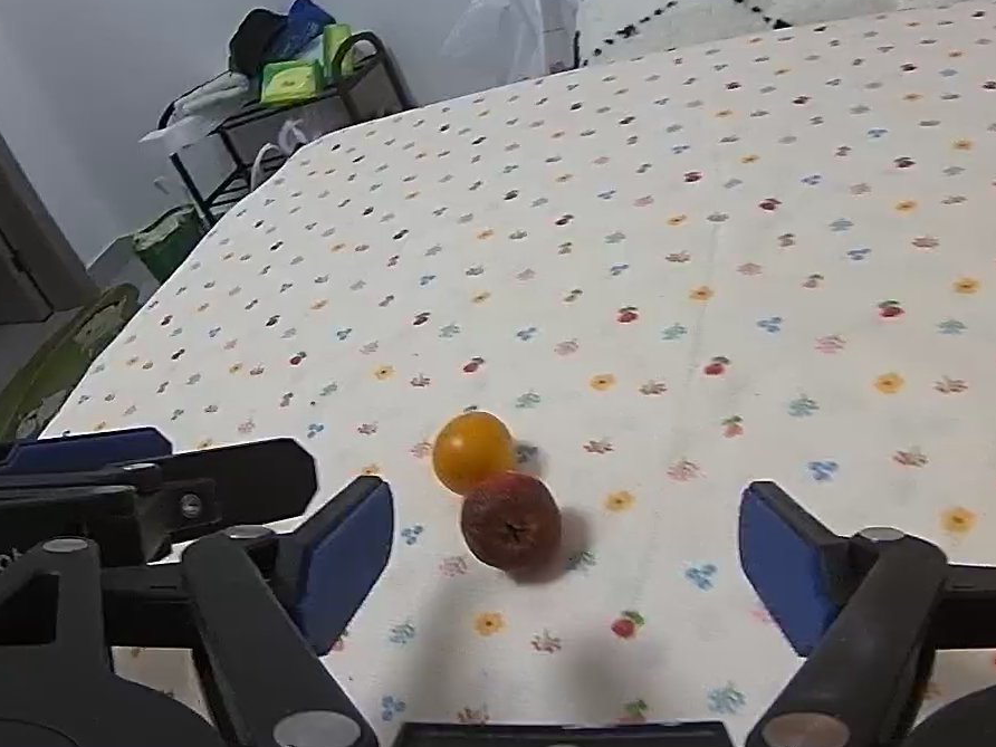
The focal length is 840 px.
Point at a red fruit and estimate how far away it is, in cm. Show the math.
Position in the image: (511, 526)
Opposite edges: (492, 475), (528, 569)
Size in pixels = sqrt((528 - 492)^2 + (569 - 475)^2) = 101 px
Actual size ≈ 2.5 cm
Distance from the camera = focal length * actual size / size in pixels = 840 * 2.5 / 101 = 20.8 cm
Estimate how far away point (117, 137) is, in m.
2.28
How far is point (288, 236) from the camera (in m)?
0.44
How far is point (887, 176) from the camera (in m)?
0.29
